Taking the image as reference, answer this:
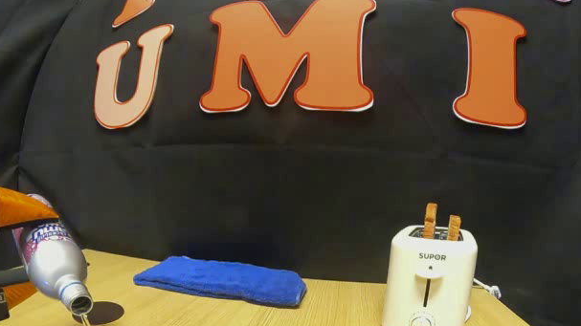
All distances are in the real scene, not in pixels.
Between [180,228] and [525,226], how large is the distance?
2.615 feet

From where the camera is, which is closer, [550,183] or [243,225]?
[550,183]

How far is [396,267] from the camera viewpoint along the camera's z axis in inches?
14.80

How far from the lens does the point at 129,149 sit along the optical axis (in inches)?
30.26

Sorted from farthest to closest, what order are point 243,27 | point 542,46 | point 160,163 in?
point 160,163 → point 243,27 → point 542,46

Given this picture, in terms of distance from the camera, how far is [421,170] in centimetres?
55.5

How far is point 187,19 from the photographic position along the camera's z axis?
0.711 m

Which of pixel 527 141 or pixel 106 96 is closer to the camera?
pixel 527 141

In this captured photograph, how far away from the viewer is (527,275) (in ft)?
1.521

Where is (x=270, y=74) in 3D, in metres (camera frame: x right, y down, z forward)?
(-0.047, -0.222, 0.644)

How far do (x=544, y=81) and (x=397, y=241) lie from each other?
48.9 centimetres

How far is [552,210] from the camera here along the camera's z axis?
1.464ft

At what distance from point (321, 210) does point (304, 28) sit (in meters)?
0.453

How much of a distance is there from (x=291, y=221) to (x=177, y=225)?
1.004ft

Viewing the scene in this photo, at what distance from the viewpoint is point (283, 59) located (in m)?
0.632

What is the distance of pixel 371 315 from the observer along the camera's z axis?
451 millimetres

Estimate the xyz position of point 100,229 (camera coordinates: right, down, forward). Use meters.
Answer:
(-0.615, 0.200, 0.828)

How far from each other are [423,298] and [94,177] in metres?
0.948

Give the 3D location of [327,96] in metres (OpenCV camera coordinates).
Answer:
(0.071, -0.156, 0.607)

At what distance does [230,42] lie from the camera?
26.48 inches

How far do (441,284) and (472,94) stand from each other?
407 millimetres

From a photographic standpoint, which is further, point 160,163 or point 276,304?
point 160,163

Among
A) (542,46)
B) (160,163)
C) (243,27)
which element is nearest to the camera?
(542,46)
